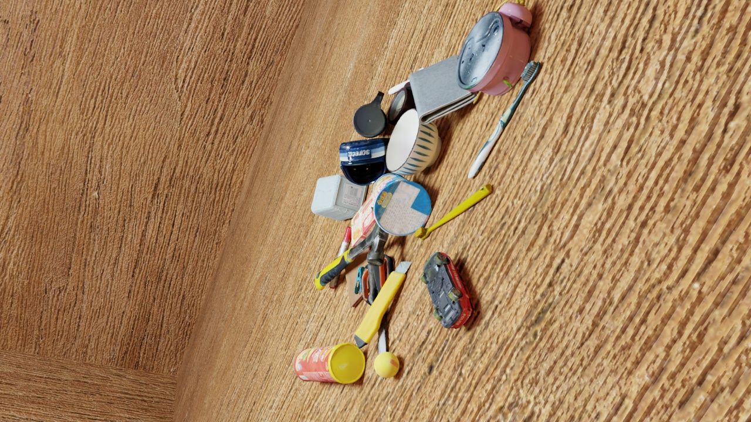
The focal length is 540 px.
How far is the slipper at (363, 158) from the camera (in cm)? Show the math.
Edges: (340, 162), (385, 162)
Physical size parallel to the image plane ~ 9.0 cm
Apparent size = 385 - 340 = 45 px
Distance = focal length * physical size / apparent size = 540 * 9.0 / 45 = 108.0 cm
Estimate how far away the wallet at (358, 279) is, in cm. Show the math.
Edges: (365, 258), (350, 306)
Physical size parallel to the image plane ~ 10.1 cm
Apparent size = sqrt((365 - 350)**2 + (306 - 258)**2) = 50 px
Distance = focal length * physical size / apparent size = 540 * 10.1 / 50 = 109.1 cm
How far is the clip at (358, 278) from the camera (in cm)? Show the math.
Edges: (360, 266), (357, 294)
Physical size parallel to the image plane ~ 5.3 cm
Apparent size = sqrt((360 - 357)**2 + (294 - 266)**2) = 28 px
Distance = focal length * physical size / apparent size = 540 * 5.3 / 28 = 102.2 cm
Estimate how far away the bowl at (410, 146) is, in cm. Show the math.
Edges: (413, 109), (413, 175)
Physical size parallel to the image plane ~ 11.6 cm
Apparent size = 175 - 109 = 66 px
Distance = focal length * physical size / apparent size = 540 * 11.6 / 66 = 94.9 cm
